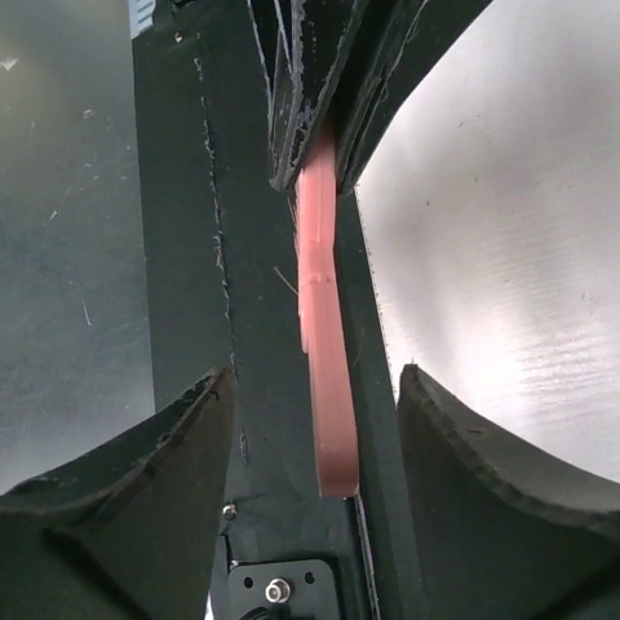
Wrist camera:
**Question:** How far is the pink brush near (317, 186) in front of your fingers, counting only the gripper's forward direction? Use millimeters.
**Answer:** Moving straight along its axis, the tool tip reaches the level of the pink brush near (317, 186) after 54 millimeters.

